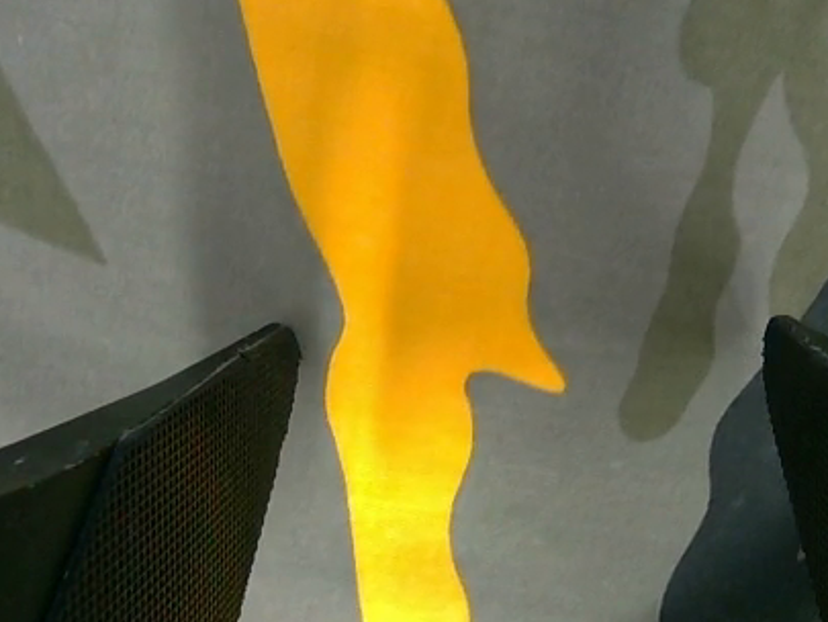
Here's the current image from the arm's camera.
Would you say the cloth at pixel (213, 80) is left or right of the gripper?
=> Left
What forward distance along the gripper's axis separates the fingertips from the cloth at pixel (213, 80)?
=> 2.9 centimeters
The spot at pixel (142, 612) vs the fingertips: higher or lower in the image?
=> Lower
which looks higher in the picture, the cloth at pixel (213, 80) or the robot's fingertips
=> The cloth at pixel (213, 80)
